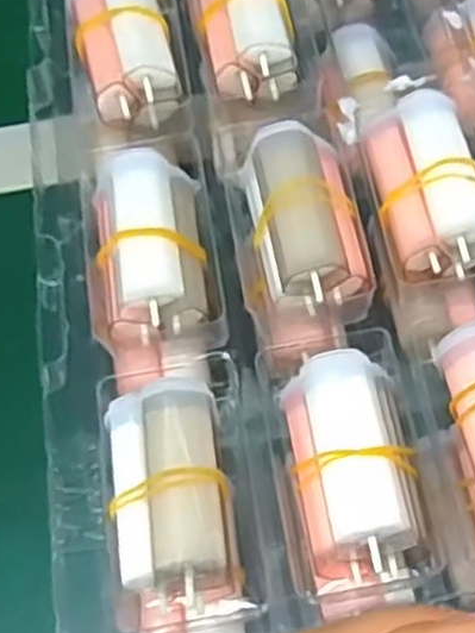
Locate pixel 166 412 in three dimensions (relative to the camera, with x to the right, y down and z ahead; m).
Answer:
(-0.021, 0.029, 0.253)

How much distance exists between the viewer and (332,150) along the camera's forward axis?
0.318 meters

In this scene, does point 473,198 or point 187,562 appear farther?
point 473,198

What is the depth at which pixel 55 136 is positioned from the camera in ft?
1.218

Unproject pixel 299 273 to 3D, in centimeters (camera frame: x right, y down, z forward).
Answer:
(2.1, -1.4, 28.5)

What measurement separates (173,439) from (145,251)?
0.236ft

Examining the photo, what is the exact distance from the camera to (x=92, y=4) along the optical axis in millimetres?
354

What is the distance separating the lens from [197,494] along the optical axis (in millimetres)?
245

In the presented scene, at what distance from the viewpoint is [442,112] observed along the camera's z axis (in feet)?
0.999

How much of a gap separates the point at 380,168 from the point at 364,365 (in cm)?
8.4

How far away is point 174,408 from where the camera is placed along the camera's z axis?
0.255 m

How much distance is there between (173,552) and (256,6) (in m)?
0.212

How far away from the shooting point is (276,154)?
305 millimetres

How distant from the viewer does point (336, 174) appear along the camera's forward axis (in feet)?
1.027

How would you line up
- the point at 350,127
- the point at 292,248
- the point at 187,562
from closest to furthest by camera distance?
the point at 187,562 → the point at 292,248 → the point at 350,127

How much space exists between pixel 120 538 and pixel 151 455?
2.6 centimetres

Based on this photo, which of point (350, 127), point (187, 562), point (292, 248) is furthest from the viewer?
point (350, 127)

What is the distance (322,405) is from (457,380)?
0.044 meters

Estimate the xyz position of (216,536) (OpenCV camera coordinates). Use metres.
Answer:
(-0.006, 0.065, 0.242)

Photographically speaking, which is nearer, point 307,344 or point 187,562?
point 187,562

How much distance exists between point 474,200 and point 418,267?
2.9 centimetres

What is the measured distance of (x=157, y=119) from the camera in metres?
0.346

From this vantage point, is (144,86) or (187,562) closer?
(187,562)
